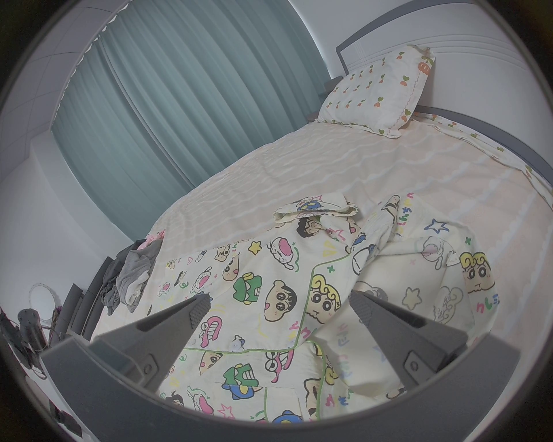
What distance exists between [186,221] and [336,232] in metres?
0.649

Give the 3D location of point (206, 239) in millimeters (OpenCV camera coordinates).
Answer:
(-195, 50, 392)

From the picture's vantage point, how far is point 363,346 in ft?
0.324

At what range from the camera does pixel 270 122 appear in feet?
3.876

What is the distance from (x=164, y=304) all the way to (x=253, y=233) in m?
0.261

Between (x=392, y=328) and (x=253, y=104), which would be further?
(x=253, y=104)

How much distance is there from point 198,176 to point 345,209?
158.1 cm

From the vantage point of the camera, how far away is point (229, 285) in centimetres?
22.6

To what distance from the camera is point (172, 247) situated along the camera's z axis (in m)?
0.494

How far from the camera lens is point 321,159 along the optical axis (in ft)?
1.356

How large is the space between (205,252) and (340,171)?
0.367 meters

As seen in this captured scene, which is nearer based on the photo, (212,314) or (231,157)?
(212,314)

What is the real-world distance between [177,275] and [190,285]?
3.68 inches

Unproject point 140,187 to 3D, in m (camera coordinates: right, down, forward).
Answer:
(-1.634, -0.405, 1.387)

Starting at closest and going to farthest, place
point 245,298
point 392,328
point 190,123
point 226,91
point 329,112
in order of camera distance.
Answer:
point 392,328 < point 245,298 < point 329,112 < point 226,91 < point 190,123

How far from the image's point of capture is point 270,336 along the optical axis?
0.139m

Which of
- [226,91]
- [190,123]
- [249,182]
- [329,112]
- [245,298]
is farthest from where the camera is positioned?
[190,123]

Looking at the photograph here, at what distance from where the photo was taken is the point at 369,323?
0.067 m

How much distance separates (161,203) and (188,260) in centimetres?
173.0

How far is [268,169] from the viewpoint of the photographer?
569 mm

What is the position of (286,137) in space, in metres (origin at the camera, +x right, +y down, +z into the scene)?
(0.067, -0.553, 0.903)

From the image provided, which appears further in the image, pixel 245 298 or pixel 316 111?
pixel 316 111

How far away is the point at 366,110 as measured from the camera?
15.63 inches
